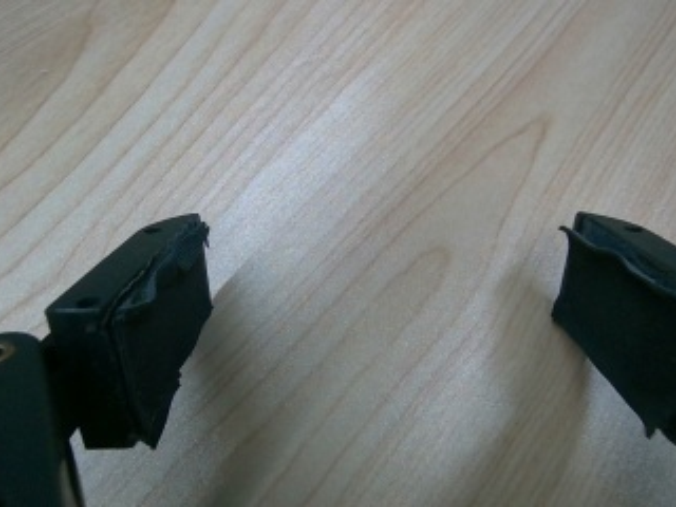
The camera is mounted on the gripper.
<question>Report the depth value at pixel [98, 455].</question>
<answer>I'd estimate 0.09 m.</answer>
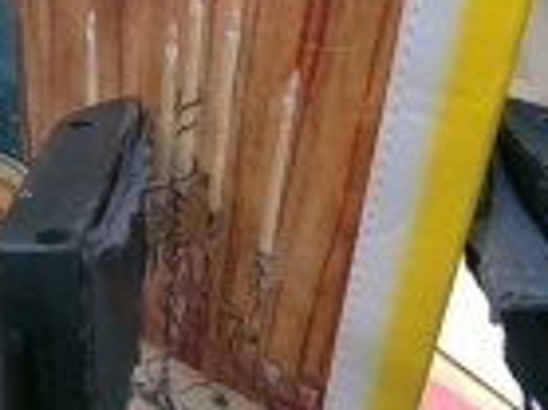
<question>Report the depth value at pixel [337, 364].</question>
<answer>I'd estimate 0.10 m.</answer>
